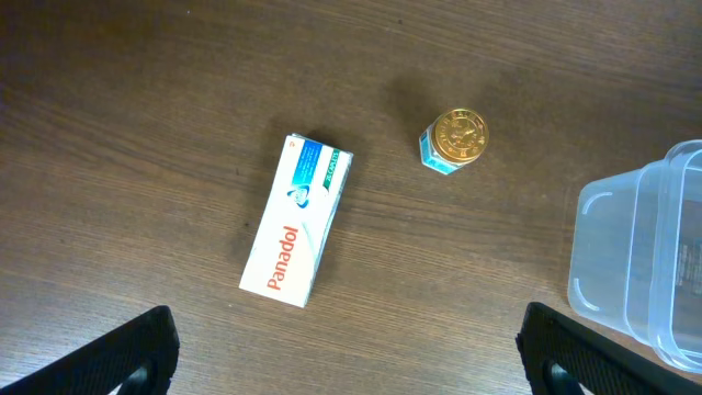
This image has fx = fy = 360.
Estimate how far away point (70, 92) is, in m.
0.297
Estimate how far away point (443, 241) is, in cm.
29.6
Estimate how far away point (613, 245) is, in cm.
24.2
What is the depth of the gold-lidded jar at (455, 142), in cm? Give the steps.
True span ≈ 3.9 cm
Endpoints: (434, 121), (473, 160)
Span in the image = √((473 − 434)² + (160 − 121)²) = 55 px
Depth = focal length × true span ÷ span in the image = 360 × 3.9 ÷ 55 = 25.5 cm
